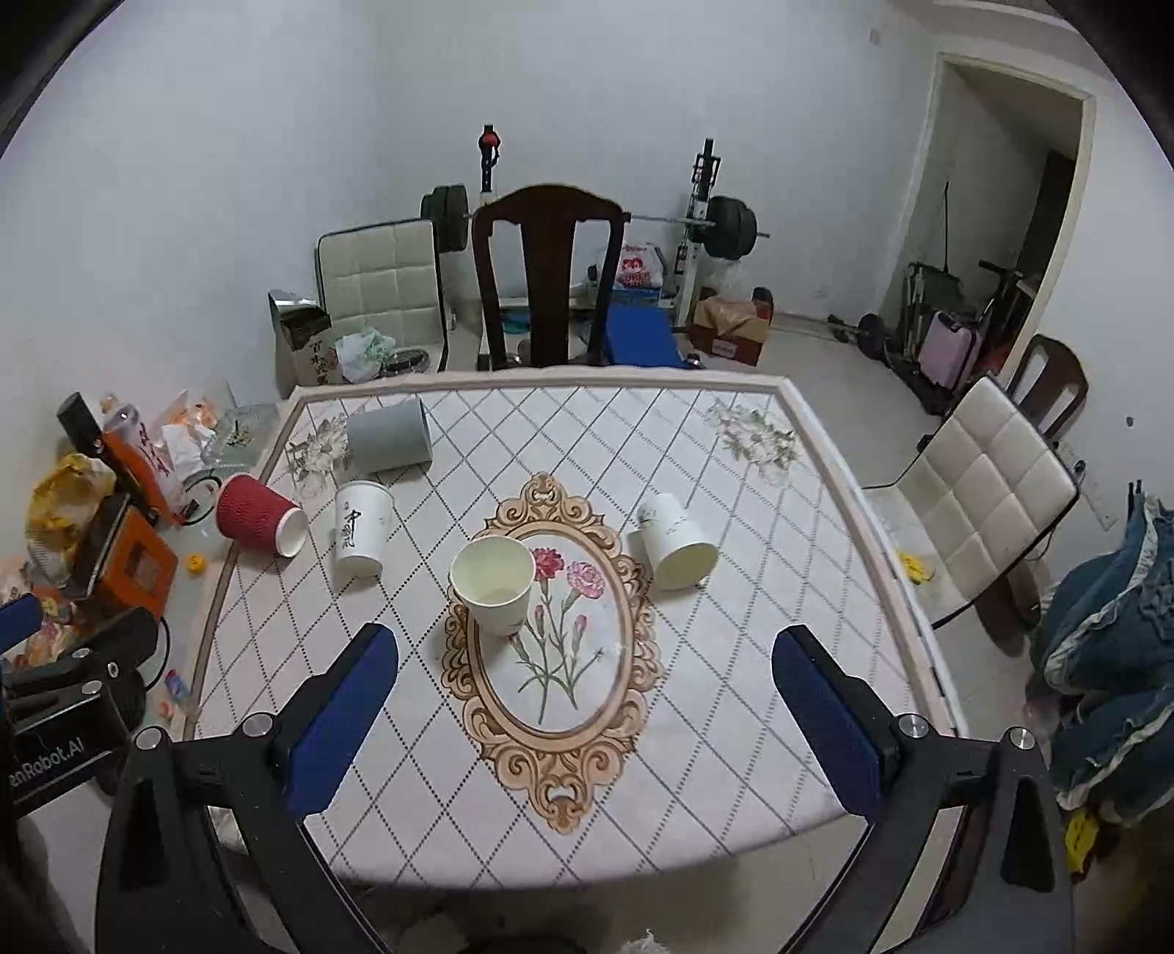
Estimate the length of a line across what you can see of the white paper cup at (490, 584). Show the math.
Real size ≈ 7.2 cm
Endpoints: (450, 578), (530, 591)
Size in pixels = √((530 − 450)² + (591 − 578)²) = 81 px
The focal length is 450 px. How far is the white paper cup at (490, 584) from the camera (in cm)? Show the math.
Distance = focal length × real size ÷ size in pixels = 450 × 7.2 ÷ 81 = 40.0 cm
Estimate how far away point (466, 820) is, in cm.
31.2
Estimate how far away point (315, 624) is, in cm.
42.0
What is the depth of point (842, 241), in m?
2.135
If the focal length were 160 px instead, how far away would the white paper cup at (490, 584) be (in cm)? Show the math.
Distance = focal length × real size ÷ size in pixels = 160 × 7.2 ÷ 81 = 14.2 cm
